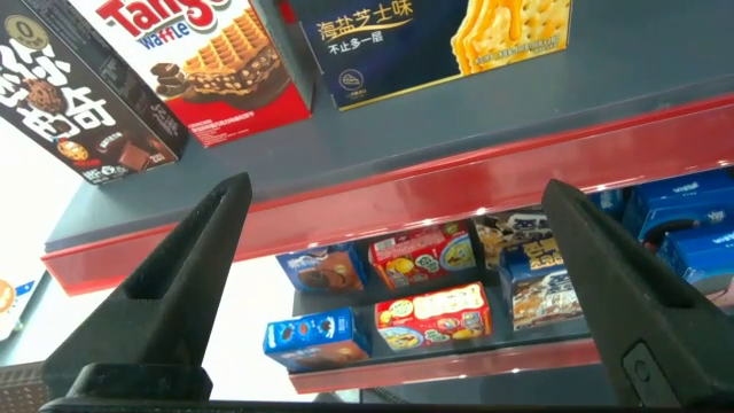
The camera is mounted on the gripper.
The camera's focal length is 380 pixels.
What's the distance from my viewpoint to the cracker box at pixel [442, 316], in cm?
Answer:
48 centimeters
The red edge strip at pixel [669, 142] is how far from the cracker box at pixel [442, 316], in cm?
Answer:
34 centimeters
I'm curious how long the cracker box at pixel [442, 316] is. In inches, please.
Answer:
6 inches
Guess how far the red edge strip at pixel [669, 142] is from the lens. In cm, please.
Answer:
20 centimeters
